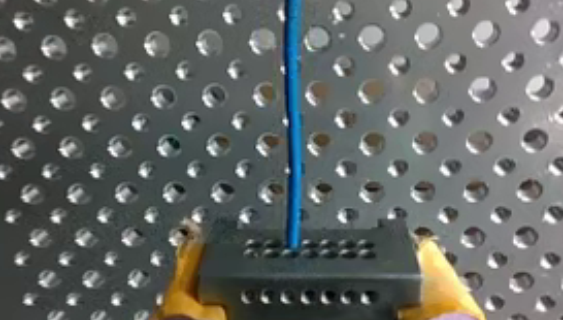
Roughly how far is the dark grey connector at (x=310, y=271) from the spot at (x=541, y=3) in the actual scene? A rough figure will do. I get 152 millimetres.
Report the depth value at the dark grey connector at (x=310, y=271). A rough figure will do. About 114 millimetres.
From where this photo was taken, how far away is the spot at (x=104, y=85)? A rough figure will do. 243 millimetres or so.
